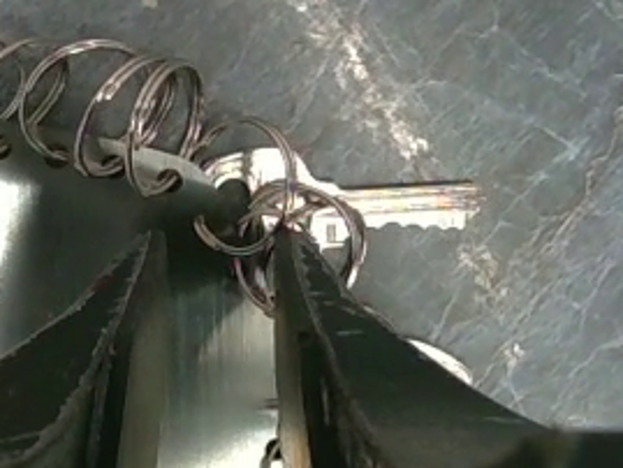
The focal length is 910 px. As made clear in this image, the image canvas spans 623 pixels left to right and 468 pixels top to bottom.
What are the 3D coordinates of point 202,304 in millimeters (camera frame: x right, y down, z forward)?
(-19, 12, 161)

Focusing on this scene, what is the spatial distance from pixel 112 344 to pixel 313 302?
28 mm

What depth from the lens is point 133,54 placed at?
5.78 inches

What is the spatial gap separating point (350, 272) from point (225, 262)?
2.3 cm

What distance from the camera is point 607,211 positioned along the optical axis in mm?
178

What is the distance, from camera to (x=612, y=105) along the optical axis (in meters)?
0.173

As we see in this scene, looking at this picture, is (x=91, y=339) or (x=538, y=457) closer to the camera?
(x=538, y=457)

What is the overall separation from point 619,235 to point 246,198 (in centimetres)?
7.4

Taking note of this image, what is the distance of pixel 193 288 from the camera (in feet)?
0.524

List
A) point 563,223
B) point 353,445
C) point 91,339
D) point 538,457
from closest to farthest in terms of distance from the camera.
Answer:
1. point 538,457
2. point 353,445
3. point 91,339
4. point 563,223

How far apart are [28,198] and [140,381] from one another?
0.045m

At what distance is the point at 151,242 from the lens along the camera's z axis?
0.145 m

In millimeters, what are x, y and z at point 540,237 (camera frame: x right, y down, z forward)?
(43, 0, 176)

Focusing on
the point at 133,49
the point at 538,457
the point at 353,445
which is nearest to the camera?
the point at 538,457

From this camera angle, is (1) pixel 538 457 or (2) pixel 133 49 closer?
(1) pixel 538 457

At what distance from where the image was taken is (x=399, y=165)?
0.541 feet

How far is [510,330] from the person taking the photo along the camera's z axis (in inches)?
7.06

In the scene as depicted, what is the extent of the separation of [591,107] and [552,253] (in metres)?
0.028

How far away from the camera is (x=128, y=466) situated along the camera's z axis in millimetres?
111

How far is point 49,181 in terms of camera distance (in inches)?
5.82

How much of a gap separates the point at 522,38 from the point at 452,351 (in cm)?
6.0

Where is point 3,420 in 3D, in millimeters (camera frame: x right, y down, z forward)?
(-26, 16, 76)
